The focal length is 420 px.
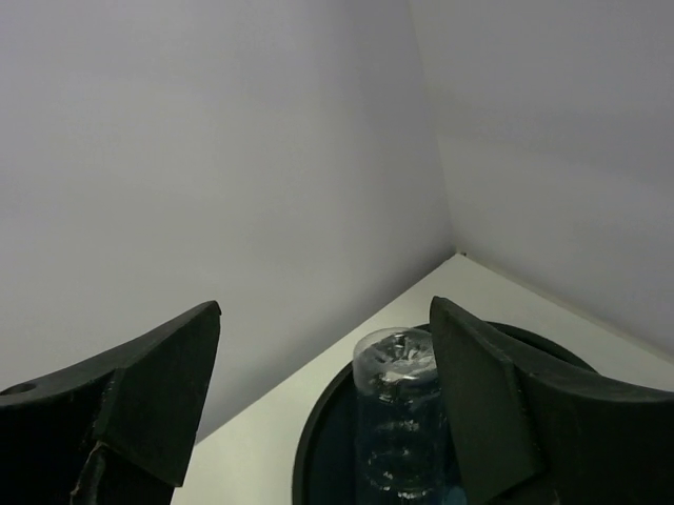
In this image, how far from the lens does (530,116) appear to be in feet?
1.621

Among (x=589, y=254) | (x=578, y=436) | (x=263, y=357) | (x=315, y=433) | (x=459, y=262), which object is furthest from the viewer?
(x=459, y=262)

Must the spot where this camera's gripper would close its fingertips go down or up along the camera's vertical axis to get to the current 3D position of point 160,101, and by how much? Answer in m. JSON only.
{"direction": "up", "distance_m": 0.179}

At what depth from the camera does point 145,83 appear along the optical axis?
0.415 metres

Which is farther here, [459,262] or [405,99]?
[459,262]

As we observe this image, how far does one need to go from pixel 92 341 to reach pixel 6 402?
0.500m

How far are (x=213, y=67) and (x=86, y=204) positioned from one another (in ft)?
0.643

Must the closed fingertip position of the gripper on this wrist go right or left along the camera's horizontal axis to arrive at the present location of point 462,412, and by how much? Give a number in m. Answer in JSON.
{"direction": "right", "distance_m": 0.039}

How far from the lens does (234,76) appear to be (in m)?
0.453

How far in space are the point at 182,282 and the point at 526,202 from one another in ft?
1.546

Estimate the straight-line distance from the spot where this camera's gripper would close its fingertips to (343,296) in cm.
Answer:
51.9

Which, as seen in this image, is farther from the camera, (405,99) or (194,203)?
(405,99)

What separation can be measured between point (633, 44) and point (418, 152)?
0.299 meters

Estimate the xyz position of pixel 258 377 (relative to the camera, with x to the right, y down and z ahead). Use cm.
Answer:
(-12.5, 18.9, 64.4)

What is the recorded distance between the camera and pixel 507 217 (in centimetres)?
62.3

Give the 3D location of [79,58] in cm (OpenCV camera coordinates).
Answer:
(-24.0, -18.2, 38.0)

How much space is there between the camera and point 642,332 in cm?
51.3

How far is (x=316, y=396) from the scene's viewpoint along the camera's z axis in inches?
22.99

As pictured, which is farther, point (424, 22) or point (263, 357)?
point (263, 357)

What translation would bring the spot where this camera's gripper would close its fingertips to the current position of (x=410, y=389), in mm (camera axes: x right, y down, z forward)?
(49, 64, 109)

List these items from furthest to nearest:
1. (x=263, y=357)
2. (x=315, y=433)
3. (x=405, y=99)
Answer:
1. (x=263, y=357)
2. (x=405, y=99)
3. (x=315, y=433)

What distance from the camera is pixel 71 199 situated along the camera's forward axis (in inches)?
16.62

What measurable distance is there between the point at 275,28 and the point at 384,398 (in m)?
0.402

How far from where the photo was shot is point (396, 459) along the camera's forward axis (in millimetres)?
265

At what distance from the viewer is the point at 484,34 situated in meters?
0.484

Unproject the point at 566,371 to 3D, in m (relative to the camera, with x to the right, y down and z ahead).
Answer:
(0.045, 0.023, 0.082)

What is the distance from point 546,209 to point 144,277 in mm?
517
